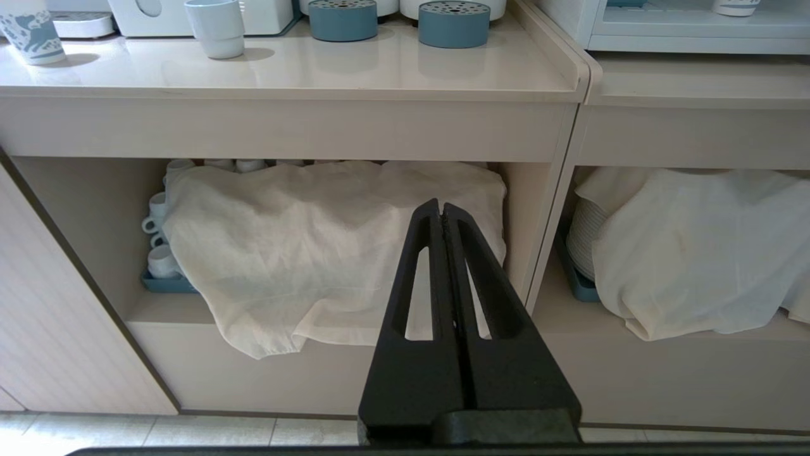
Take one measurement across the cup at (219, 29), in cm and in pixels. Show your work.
Real span ≈ 7.1 cm
Edges: (192, 29), (243, 29)
Span in pixels = 243 - 192 = 51 px
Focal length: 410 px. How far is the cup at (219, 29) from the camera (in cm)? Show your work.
Depth = focal length * real span / span in pixels = 410 * 7.1 / 51 = 57.1 cm
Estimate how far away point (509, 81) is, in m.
0.55
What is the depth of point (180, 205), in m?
0.87
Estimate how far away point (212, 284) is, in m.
0.85
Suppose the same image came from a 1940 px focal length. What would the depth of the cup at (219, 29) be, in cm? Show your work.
Depth = focal length * real span / span in pixels = 1940 * 7.1 / 51 = 270.1 cm
